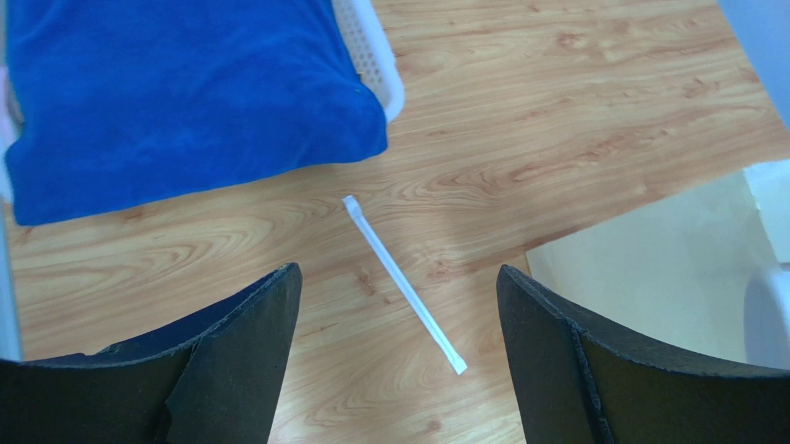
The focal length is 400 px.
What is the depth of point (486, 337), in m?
0.47
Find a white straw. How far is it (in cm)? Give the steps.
Pixel: (352, 205)
Opposite edges: (346, 197), (462, 371)
Size in the image = √((462 − 346)² + (371 − 197)²) = 209 px
Real size ≈ 24.0 cm
Distance = focal length × real size / size in the image = 400 × 24.0 / 209 = 45.9 cm
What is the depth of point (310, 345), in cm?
42.3
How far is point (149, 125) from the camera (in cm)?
32.2
